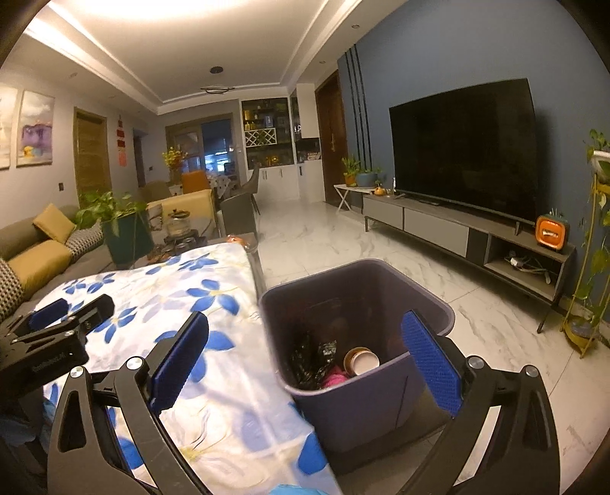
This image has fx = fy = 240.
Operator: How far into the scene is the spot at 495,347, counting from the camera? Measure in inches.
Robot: 27.1 in
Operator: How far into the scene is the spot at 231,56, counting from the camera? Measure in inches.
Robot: 98.7 in
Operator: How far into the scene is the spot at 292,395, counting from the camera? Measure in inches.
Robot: 7.5 in
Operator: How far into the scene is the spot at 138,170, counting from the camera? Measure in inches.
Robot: 149.7 in
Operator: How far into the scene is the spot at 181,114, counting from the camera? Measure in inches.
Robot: 155.0 in
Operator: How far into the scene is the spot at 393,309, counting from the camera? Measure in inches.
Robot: 15.7 in
